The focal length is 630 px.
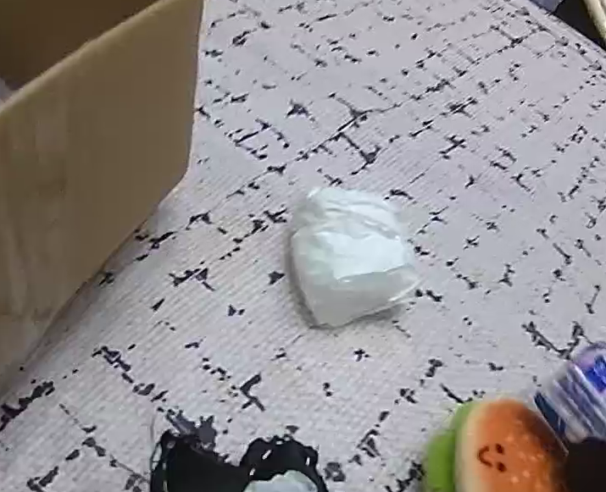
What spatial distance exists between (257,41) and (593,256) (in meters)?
0.207

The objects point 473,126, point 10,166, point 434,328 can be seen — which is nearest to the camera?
point 10,166

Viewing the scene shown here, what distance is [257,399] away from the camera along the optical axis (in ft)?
0.619

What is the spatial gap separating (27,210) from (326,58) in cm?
24.0

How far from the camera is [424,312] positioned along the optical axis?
0.234 meters

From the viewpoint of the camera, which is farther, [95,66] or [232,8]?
[232,8]

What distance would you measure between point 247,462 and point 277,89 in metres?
0.202

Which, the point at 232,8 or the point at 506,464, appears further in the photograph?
the point at 232,8

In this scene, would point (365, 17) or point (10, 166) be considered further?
point (365, 17)

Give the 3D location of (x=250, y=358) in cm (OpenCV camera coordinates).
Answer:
(-1.7, 3.6, 19.8)

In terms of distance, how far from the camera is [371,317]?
0.737 ft

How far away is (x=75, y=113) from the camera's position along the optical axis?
0.134 meters

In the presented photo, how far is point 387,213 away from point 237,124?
3.46 inches

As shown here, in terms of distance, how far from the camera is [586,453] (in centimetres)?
15.0

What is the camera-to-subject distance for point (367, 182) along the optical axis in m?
0.278

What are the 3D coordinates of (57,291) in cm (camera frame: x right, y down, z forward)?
(-6.6, 1.1, 16.1)

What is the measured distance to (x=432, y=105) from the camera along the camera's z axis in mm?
341

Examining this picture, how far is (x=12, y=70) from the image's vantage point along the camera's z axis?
0.208 m

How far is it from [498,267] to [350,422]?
0.361 ft

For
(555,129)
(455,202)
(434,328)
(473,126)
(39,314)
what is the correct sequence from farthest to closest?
(555,129), (473,126), (455,202), (434,328), (39,314)

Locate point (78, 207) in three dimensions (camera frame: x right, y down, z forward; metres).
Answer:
(-0.057, -0.011, 0.154)

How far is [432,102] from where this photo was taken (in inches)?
13.57

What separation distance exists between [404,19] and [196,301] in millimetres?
288
